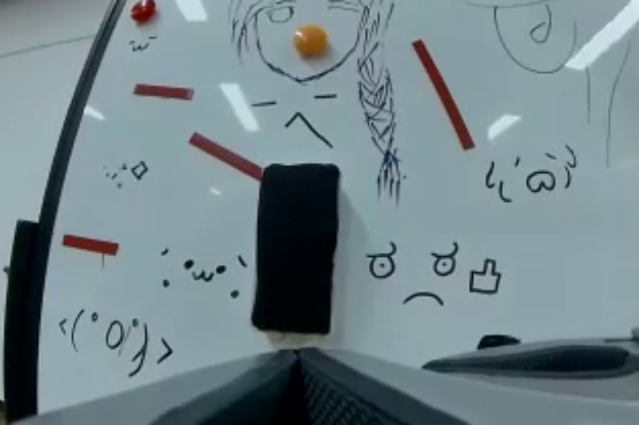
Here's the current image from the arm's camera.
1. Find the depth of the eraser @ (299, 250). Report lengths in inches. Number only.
7.7
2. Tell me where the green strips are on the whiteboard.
The strips on the whiteboard are red, not green, with three toward the left and one at the upper right.
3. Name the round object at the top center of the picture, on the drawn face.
It looks like an orange magnet.
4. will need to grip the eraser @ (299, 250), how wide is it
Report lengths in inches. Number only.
2.1
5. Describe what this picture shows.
A whiteboard covered in black marker doodles of faces and a braid, with red strips, round red and orange magnets, and a dark eraser on it, seen above a gripper at the bottom edge.
